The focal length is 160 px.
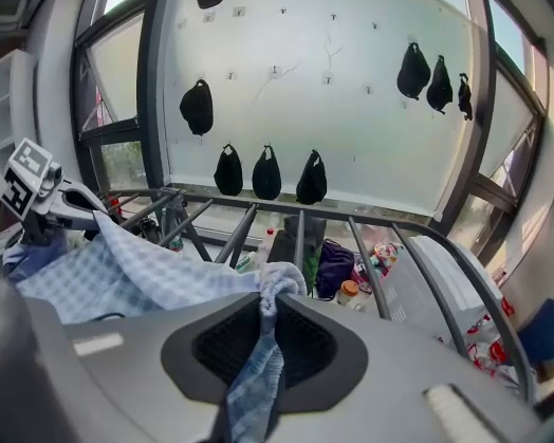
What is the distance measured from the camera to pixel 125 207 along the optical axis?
1.031 m

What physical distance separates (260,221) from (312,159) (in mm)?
500

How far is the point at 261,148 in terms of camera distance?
686 millimetres

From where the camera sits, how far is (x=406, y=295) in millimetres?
398

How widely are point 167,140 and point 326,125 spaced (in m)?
0.810

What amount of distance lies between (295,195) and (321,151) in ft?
0.800

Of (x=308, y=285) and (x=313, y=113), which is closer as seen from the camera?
(x=313, y=113)

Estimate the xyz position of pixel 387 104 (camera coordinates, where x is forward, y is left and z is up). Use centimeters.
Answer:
(51.0, -48.0, 49.6)

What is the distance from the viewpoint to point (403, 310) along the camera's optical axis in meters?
0.392

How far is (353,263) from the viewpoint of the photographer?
0.803 m

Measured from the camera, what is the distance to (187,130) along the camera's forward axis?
0.666 metres

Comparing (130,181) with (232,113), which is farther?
(130,181)

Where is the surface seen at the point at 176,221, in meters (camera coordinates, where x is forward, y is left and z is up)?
(0.406, 0.285, -0.002)

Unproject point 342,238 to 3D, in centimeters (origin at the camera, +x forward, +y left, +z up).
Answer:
(100.0, -42.2, -11.1)

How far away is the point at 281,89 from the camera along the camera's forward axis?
0.543m

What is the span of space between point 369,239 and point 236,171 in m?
0.877

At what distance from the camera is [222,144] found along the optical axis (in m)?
0.692

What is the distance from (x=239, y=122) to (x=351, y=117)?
490mm

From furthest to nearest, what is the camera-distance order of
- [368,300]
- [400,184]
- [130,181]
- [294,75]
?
[130,181] → [400,184] → [368,300] → [294,75]

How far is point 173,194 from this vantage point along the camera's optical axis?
366 mm

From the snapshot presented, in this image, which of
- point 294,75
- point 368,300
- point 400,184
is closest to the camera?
point 294,75

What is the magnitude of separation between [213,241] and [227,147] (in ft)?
1.844
